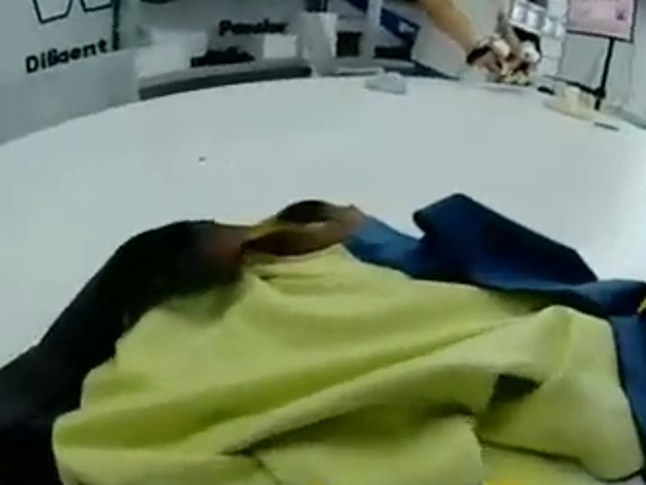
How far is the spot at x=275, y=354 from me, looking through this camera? Around 7.8 in.
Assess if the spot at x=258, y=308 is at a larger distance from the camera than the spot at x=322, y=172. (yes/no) No.
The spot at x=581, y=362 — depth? Around 6.1 in.
